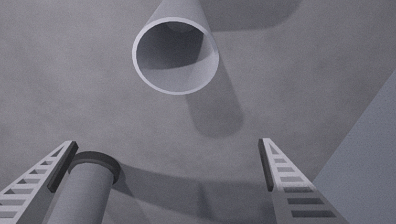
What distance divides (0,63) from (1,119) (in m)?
0.109

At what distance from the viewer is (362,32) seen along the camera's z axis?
0.296m

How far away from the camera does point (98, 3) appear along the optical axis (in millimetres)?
271

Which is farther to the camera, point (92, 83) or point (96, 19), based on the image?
point (92, 83)

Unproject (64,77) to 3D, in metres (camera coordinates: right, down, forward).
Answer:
(-0.182, -0.047, 0.333)

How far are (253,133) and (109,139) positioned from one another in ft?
0.791

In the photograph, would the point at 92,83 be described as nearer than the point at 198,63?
No

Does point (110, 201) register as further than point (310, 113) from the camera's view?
Yes

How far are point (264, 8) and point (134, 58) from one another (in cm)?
16.6

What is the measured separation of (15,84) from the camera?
0.340 m

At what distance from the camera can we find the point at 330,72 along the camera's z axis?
332mm

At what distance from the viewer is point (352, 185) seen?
1.820 m

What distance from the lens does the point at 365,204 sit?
79.06 inches

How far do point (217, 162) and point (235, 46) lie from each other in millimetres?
232

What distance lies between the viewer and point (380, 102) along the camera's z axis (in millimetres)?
1298

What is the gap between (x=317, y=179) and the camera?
5.766ft

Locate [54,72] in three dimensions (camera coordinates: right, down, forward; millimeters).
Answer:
(-191, -53, 328)
